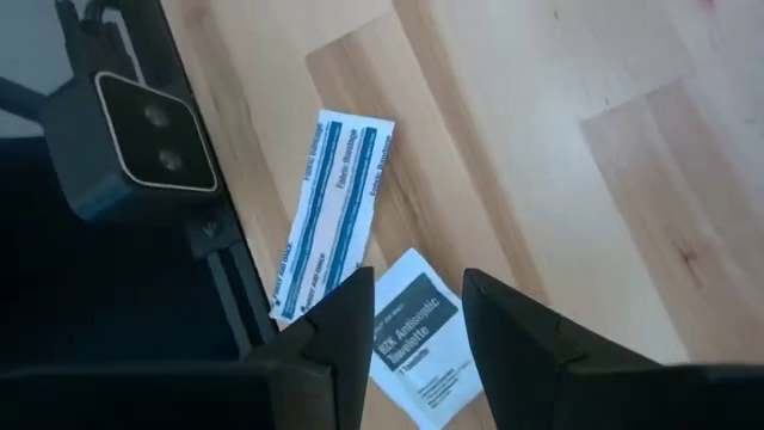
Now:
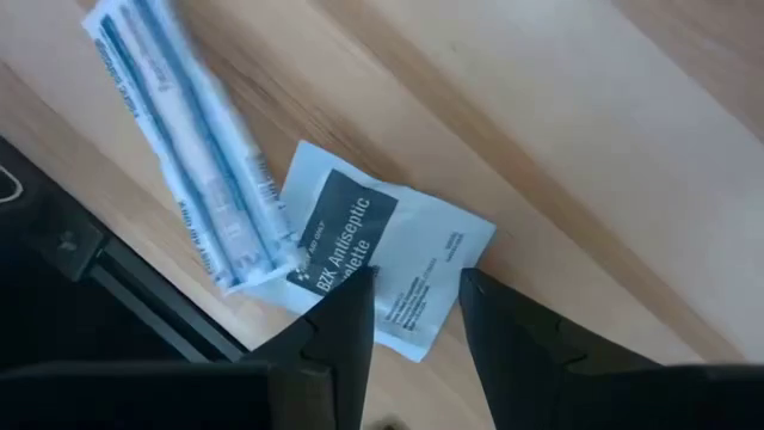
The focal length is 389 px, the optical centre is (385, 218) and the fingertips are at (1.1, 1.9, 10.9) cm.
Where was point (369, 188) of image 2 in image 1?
[442, 294]
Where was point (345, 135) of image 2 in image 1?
[446, 252]
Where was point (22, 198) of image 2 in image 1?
[213, 192]
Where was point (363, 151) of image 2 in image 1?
[451, 269]
